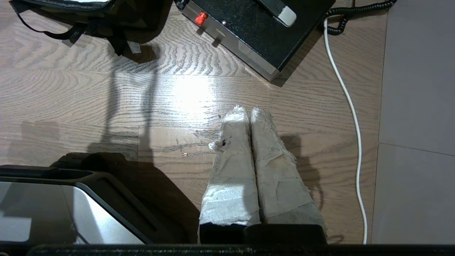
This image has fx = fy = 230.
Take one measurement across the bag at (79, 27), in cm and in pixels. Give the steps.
Real size ≈ 32.8 cm
Edges: (28, 27), (162, 27)
Apparent size = 162 − 28 = 134 px
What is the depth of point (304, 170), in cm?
57.6
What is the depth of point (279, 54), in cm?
41.8
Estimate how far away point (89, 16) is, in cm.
42.8
